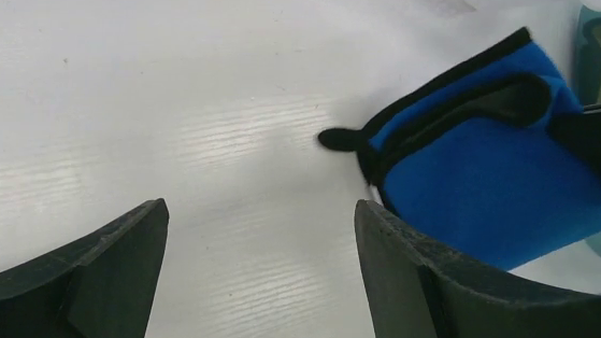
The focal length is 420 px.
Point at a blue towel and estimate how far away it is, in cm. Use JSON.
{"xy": [487, 158], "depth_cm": 27.4}
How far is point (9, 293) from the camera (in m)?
0.070
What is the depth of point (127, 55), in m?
0.269
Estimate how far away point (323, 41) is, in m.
0.329
